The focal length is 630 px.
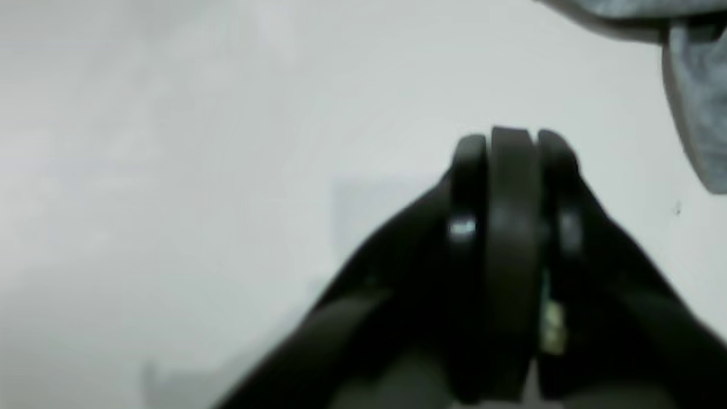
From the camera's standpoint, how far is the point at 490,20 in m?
0.251

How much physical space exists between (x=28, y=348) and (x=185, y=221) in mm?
70

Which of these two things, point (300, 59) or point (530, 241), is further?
point (300, 59)

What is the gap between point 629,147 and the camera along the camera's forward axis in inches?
9.24

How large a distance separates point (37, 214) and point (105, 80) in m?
0.055

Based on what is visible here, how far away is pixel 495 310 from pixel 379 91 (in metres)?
0.169

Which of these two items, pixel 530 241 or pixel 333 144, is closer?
pixel 530 241

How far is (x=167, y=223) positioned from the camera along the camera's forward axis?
25.3cm

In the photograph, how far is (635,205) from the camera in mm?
230

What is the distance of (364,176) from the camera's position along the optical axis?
9.67 inches

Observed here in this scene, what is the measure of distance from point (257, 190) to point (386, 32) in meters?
0.080

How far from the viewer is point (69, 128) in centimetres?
26.4

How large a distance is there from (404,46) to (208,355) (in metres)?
0.139

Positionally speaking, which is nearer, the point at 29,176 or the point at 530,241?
the point at 530,241

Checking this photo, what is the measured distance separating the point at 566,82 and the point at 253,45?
4.90 inches

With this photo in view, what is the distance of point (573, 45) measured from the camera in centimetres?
24.5

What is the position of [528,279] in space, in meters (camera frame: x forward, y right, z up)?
(0.092, 0.025, -0.011)

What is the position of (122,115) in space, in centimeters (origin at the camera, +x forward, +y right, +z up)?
(26.3, -8.8, 3.3)

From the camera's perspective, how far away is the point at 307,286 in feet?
0.789

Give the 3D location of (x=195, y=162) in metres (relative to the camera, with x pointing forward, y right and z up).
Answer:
(0.256, -0.061, 0.016)

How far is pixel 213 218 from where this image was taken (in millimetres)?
251
